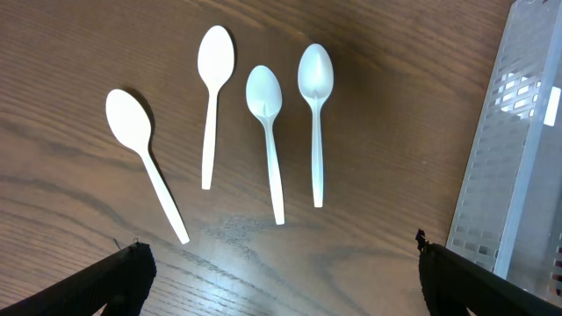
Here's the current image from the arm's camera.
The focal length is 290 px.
Relative to my fingertips, how far to the side is the spoon near (127, 118) (cm)? A rough figure will do.
16 centimeters left, approximately.
Along the direction of approach, how far does the white plastic utensil near (264, 100) lie ahead of the tips (cm)? A rough figure will do.
22 centimeters.
Would the gripper have to move left or right to meet the white plastic utensil near (264, 100)?
My answer: left.
